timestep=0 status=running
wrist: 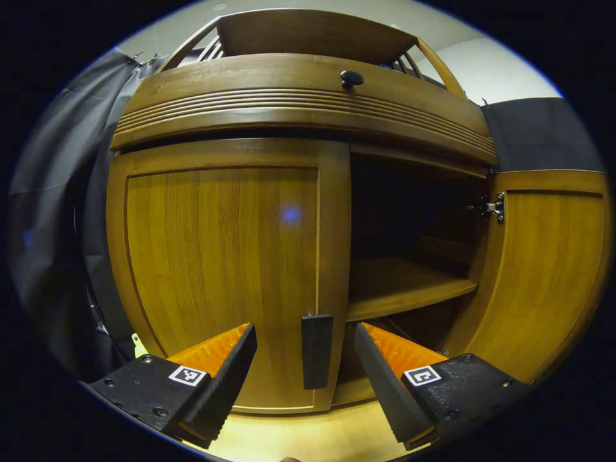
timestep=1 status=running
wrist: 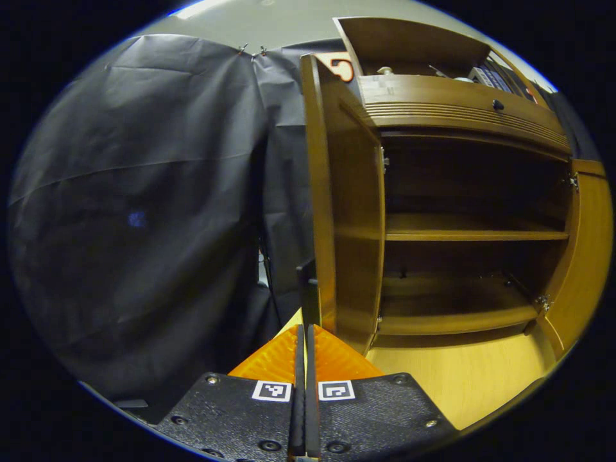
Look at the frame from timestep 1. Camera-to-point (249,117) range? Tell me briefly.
Maybe 56.5 centimetres.
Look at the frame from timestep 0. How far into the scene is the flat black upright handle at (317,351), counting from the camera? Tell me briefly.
19.0 centimetres.
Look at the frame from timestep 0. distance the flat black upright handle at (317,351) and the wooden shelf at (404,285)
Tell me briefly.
They're about 18.5 centimetres apart.
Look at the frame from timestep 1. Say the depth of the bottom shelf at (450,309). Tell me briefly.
Close to 46.3 centimetres.
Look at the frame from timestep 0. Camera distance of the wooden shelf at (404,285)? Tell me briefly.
Roughly 29.3 centimetres.
